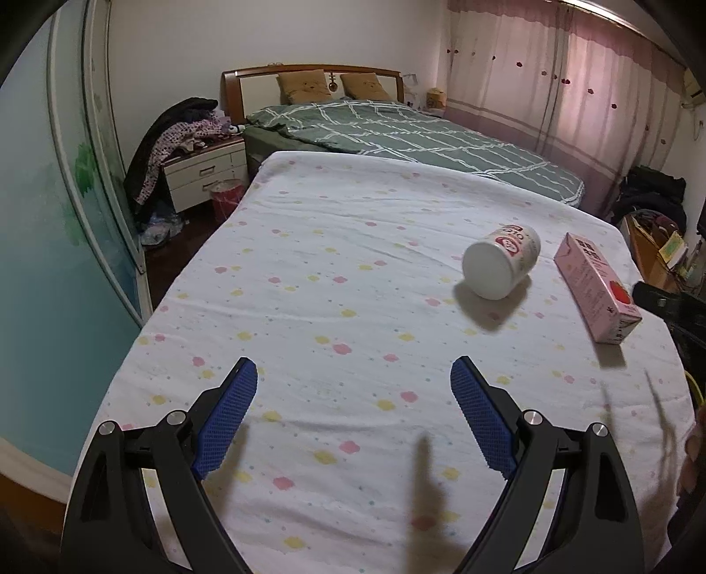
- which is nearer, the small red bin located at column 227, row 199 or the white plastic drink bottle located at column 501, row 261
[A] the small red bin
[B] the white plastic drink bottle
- [B] the white plastic drink bottle
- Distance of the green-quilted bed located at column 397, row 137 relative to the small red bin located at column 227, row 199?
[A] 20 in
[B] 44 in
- [B] 44 in
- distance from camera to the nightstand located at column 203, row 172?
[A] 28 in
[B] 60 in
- [B] 60 in
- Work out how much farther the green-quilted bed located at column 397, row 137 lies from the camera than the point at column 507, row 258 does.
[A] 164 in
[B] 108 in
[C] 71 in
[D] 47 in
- [D] 47 in
